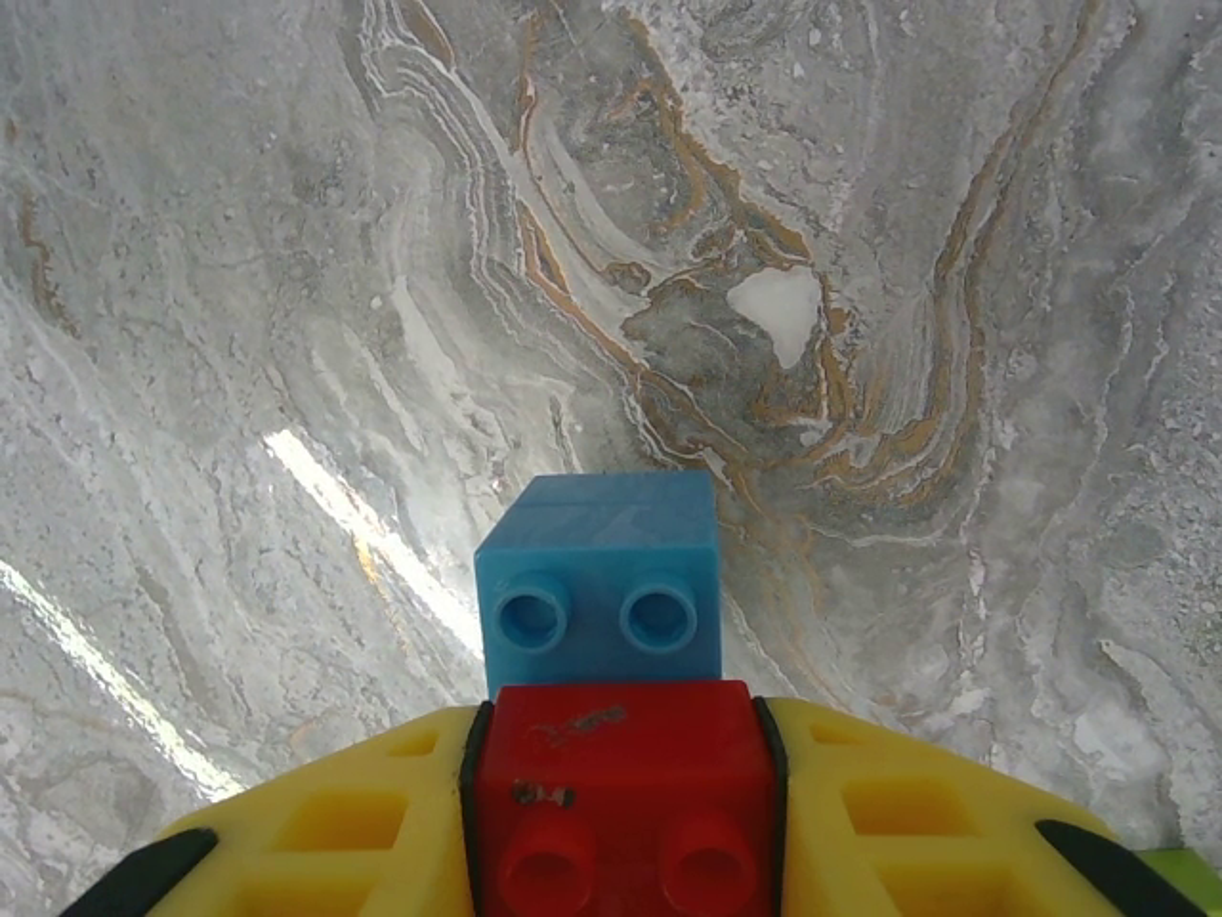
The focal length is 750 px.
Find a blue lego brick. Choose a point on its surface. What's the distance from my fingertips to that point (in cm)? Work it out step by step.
Where the fingertips would meet: at (622, 741), depth ≈ 9.3 cm
Blue lego brick: at (596, 572), depth ≈ 9.3 cm
Forward = object depth − fingertip depth = 9.3 − 9.3 = 0.0 cm
Right of the fingertips ≈ -0.3 cm
Down from the fingertips ≈ -2.1 cm
Total distance = √(forward² + right² + down²) = √(0.0² + (-0.3)² + (-2.1)²) = 2.1 cm
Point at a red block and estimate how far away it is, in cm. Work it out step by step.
Location: (625, 797)
Edges: (476, 798), (776, 798)
Size in pixels = 776 − 476 = 300 px
Actual size ≈ 3.0 cm
Depth = focal length × actual size ÷ size in pixels = 750 × 3.0 ÷ 300 = 7.5 cm
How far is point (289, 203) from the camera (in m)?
0.163
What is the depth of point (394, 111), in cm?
15.8
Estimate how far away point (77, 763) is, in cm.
20.0
